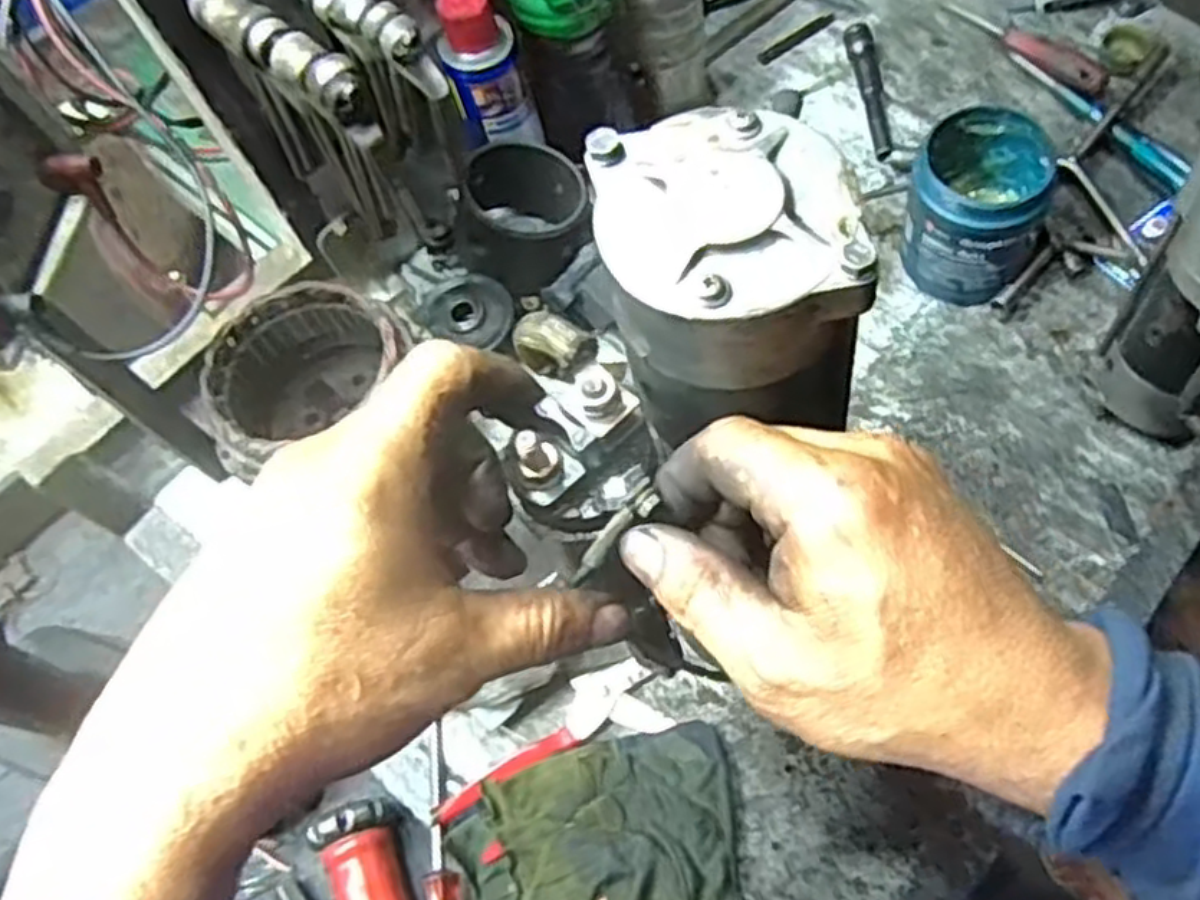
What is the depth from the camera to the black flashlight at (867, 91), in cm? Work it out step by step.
Edge pixels: (851, 22), (888, 162)
Physical span parallel to the image plane ≈ 11.5 cm
Span in pixels = √((888 − 851)² + (162 − 22)²) = 145 px
Focal length ≈ 950 px
Distance = focal length × physical span ÷ span in pixels = 950 × 11.5 ÷ 145 = 75.3 cm
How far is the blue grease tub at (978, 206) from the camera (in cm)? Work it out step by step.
Edge pixels: (978, 106), (978, 307)
Physical span parallel to the image plane ≈ 13.9 cm
Span in pixels = 307 − 106 = 201 px
Distance = focal length × physical span ÷ span in pixels = 950 × 13.9 ÷ 201 = 65.7 cm
